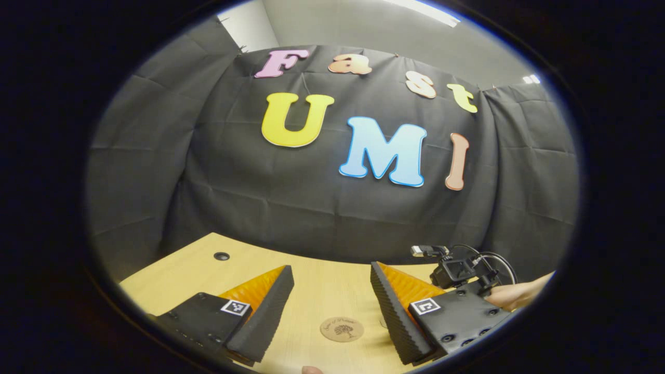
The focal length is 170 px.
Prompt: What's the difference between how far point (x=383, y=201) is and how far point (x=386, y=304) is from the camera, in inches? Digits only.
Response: 24.9

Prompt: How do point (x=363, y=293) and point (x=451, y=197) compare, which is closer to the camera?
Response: point (x=363, y=293)

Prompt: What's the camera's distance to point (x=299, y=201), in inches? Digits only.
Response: 28.4

